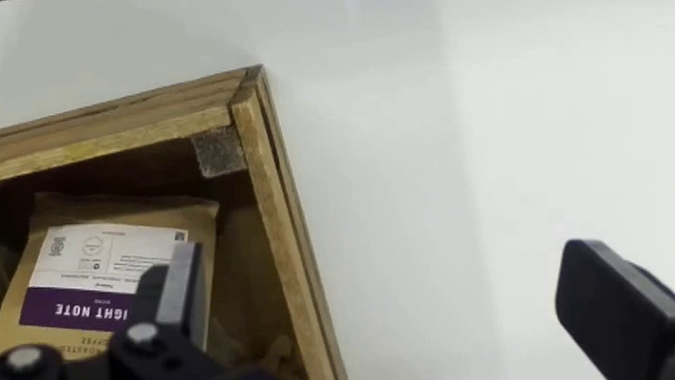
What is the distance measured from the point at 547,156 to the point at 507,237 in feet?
0.208

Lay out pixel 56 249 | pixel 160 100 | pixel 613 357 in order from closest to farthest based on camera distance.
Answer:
pixel 613 357
pixel 160 100
pixel 56 249

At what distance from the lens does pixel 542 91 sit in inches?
17.82

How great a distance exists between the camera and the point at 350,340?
0.501 metres

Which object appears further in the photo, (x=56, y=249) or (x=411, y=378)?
(x=411, y=378)

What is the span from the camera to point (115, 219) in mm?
410

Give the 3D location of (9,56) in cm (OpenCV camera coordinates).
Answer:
(-22.4, -9.2, 41.9)

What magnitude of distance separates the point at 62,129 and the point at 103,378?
285 mm

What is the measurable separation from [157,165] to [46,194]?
7.7 cm

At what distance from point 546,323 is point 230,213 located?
24.7cm

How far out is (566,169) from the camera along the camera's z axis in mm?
470

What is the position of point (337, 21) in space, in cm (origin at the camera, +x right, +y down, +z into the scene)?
(-0.1, -11.1, 42.9)

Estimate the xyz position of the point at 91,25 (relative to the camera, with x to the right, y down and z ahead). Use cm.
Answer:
(-16.5, -11.1, 41.7)

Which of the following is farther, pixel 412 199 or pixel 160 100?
pixel 412 199

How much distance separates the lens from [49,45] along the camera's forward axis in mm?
418

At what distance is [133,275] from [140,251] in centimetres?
1.6

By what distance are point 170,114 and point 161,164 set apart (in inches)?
5.38

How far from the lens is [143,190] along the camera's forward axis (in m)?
0.450

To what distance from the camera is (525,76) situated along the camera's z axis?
0.449m

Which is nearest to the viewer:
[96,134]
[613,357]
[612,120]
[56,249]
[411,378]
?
[613,357]

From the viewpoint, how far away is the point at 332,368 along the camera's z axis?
41.2 centimetres

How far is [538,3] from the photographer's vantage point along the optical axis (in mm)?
435

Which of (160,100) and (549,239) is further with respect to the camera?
(549,239)
